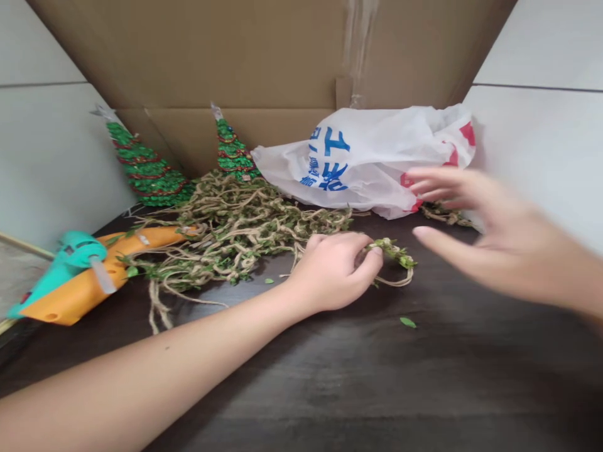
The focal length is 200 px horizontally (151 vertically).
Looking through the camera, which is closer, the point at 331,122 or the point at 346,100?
the point at 331,122

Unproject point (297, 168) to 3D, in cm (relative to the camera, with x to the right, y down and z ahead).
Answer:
(-0.3, -11.0, 29.3)

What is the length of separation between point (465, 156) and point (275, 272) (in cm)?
33.2

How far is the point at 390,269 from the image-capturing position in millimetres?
256

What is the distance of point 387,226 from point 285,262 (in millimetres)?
195

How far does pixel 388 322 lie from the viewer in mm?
201

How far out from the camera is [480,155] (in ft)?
0.897

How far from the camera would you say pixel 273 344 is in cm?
19.7

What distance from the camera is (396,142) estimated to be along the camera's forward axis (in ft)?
0.686

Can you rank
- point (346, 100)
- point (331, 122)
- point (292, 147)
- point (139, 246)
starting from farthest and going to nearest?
point (346, 100)
point (139, 246)
point (292, 147)
point (331, 122)

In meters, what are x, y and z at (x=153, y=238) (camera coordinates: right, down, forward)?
(-0.203, 0.023, 0.303)

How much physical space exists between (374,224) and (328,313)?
0.670 ft

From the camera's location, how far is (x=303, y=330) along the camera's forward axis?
20.4 centimetres

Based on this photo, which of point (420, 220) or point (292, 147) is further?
point (420, 220)

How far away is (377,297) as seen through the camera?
224 millimetres

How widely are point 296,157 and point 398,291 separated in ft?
0.894

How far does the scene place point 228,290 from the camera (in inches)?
10.09

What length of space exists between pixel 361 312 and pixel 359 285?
0.060 meters

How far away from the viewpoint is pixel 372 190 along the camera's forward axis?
1.002 ft

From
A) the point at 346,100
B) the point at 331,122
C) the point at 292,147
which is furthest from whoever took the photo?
the point at 346,100

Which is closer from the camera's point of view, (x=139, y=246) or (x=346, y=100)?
(x=139, y=246)

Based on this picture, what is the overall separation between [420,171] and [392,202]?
0.538 feet

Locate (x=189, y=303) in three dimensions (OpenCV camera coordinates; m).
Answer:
(-0.127, 0.118, 0.245)
